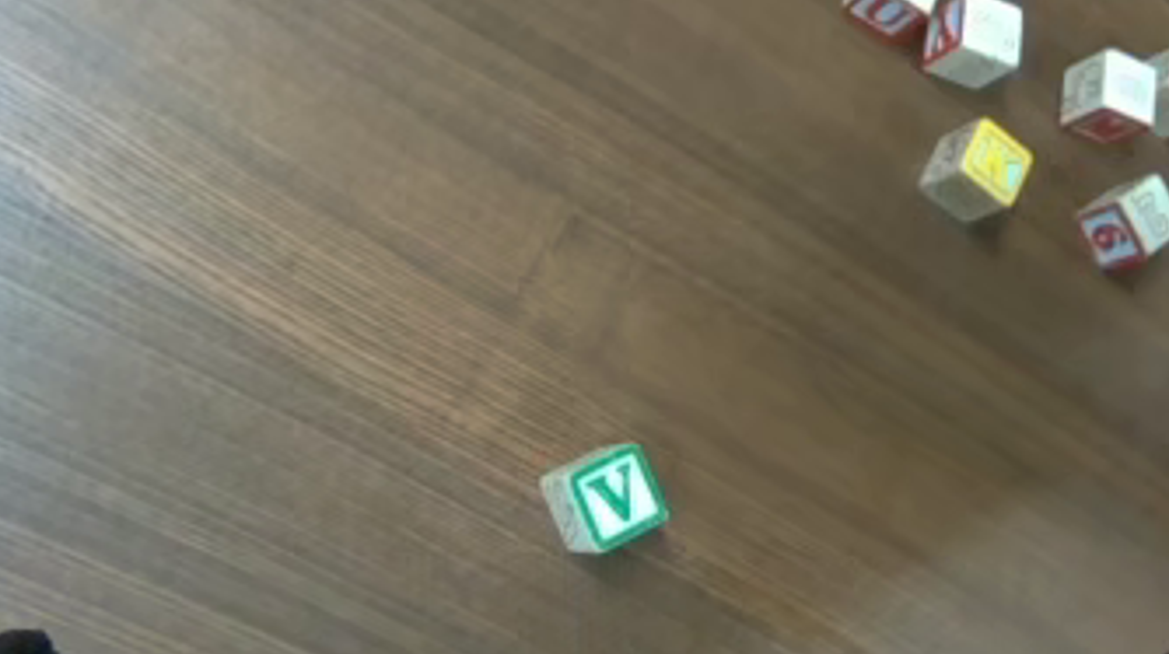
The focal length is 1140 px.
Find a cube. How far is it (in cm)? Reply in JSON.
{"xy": [603, 487], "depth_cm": 39.3}
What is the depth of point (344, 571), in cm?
38.2
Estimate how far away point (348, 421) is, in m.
0.39
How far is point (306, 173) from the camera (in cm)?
40.6
